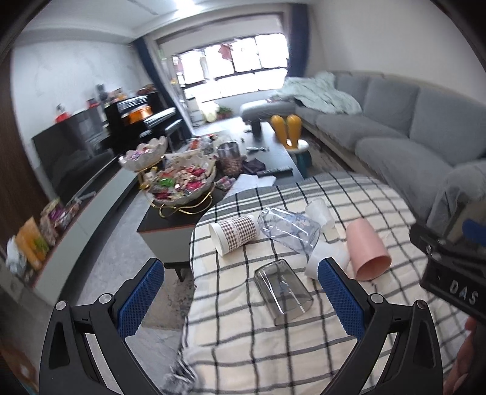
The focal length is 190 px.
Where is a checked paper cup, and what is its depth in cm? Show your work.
Pixel: (234, 234)
Opposite edges: (231, 217), (239, 247)
Size in pixels = sqrt((239 - 231)^2 + (247 - 217)^2) = 31 px
Physical size ≈ 6.4 cm
Depth = focal length * physical size / size in pixels = 190 * 6.4 / 31 = 39.2 cm
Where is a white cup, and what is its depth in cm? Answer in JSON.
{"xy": [330, 250], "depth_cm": 27.6}
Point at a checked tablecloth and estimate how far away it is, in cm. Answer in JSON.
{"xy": [273, 349], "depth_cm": 22.1}
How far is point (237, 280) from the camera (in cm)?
33.7
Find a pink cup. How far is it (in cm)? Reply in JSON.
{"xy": [366, 252], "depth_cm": 25.1}
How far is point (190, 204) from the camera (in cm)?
65.7
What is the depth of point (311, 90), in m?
1.973
